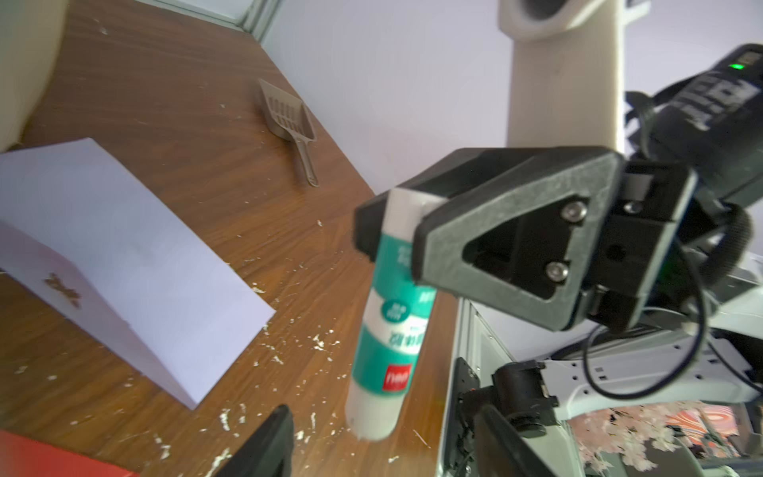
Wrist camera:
- axial distance tip to the envelope at (96,245): 5 in
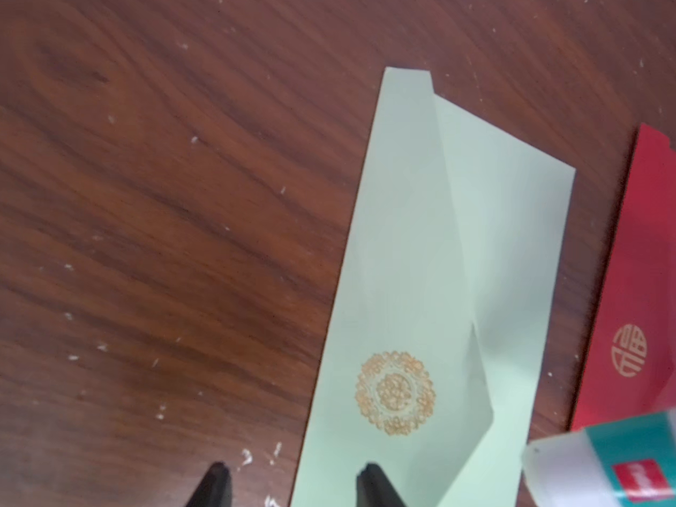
- axial distance tip to the red envelope: 4 in
